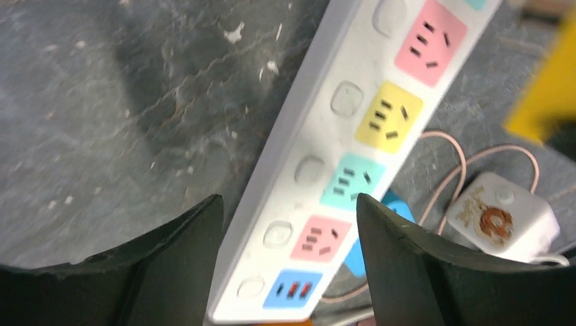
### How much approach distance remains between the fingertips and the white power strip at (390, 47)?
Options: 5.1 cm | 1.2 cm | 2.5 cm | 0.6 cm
5.1 cm

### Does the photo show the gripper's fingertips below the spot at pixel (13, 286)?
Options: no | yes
no

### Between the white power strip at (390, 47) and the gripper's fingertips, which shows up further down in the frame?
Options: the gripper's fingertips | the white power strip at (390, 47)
the gripper's fingertips

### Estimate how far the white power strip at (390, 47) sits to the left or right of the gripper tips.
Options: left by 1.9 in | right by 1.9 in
right by 1.9 in

